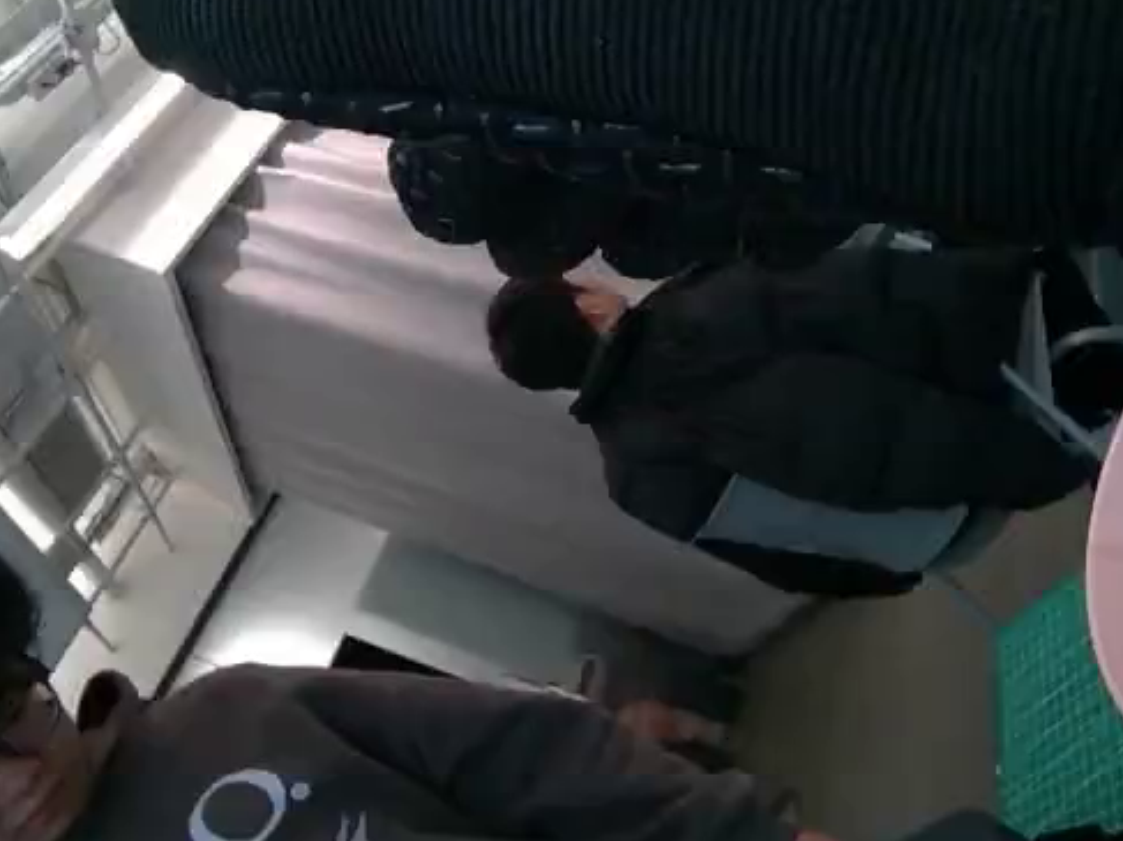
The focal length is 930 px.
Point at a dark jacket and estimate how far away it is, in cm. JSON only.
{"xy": [838, 381], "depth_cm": 113.8}
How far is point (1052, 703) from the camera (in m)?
0.463
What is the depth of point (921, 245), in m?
1.311
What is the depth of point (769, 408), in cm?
117.6
